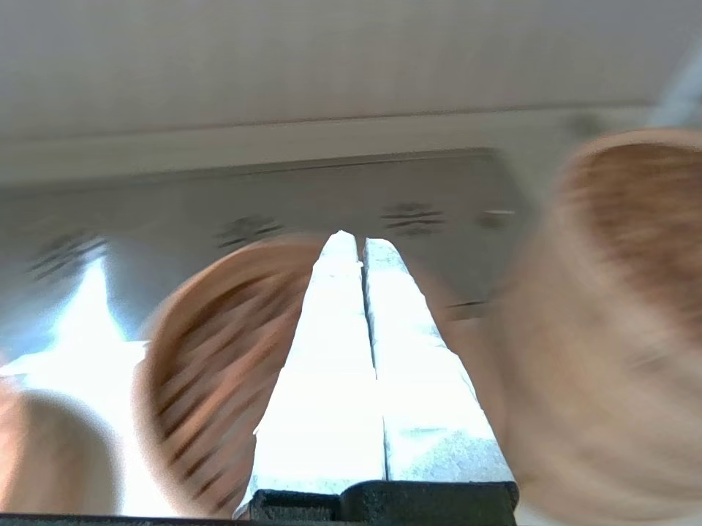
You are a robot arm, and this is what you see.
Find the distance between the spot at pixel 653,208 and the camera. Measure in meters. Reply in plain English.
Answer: That's 0.410 m.
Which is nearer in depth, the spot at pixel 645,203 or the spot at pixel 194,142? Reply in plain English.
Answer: the spot at pixel 645,203
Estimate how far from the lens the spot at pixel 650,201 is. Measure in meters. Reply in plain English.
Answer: Around 0.415 m.
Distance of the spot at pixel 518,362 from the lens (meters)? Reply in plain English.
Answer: Its depth is about 0.448 m.
